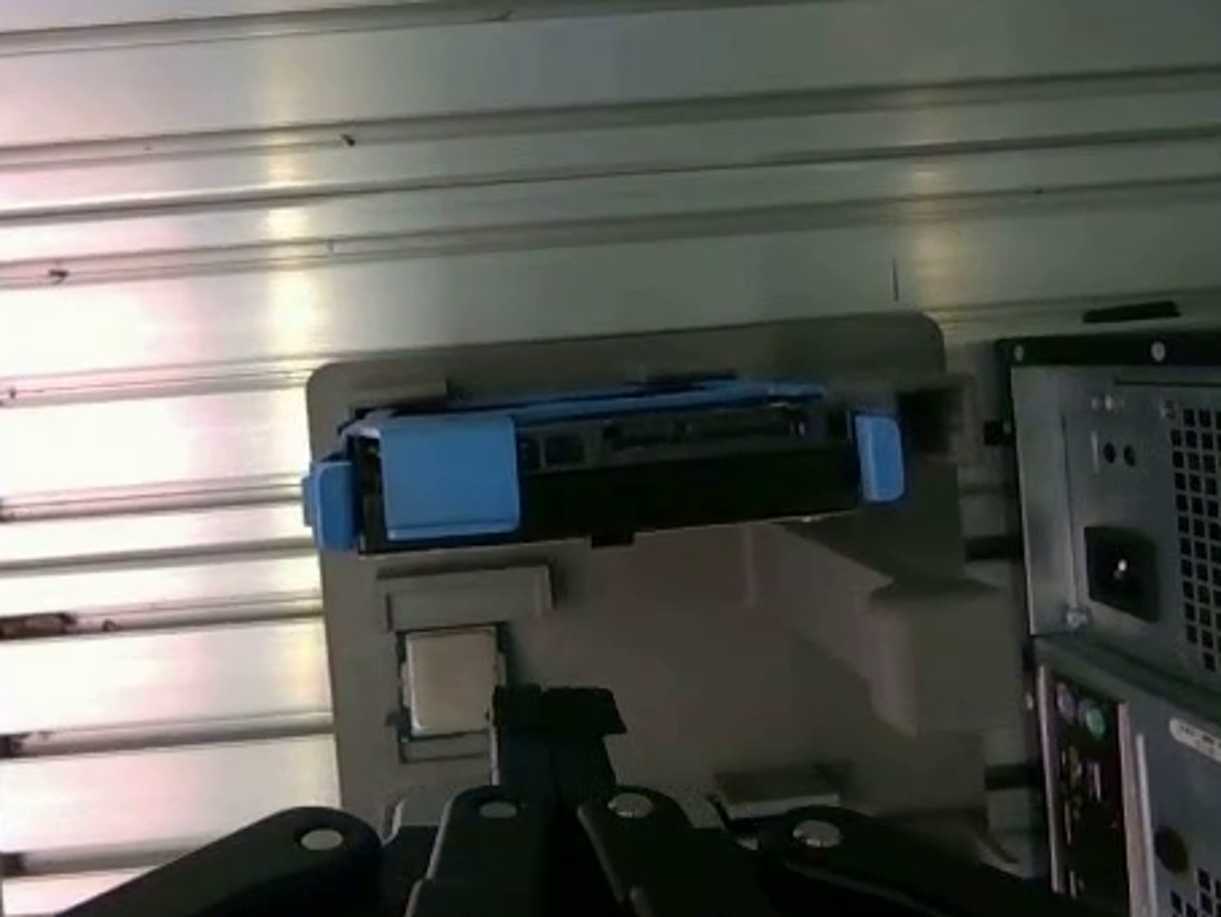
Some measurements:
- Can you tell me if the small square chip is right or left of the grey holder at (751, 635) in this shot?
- Left
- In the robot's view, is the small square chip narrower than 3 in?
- Yes
